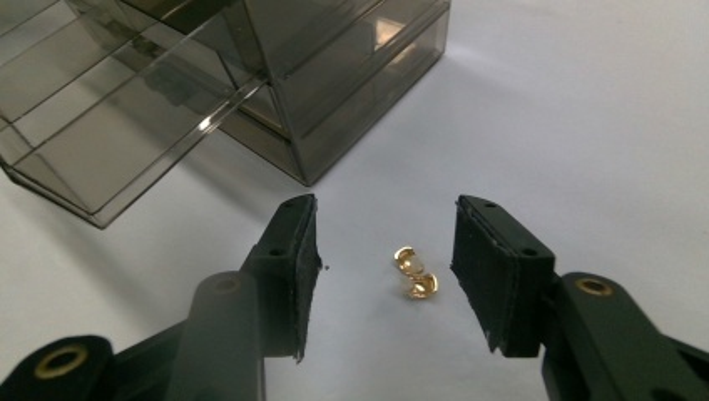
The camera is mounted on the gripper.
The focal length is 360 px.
closest to lens, the spot at pixel <455, 154> or the spot at pixel <514, 52>	the spot at pixel <455, 154>
the spot at pixel <626, 147>–the spot at pixel <286, 71> distance	6.9 in
viewer distance to the spot at pixel <286, 71>	5.5 in
closer to camera (the spot at pixel <186, 57> vs the spot at pixel <626, 147>)	the spot at pixel <186, 57>
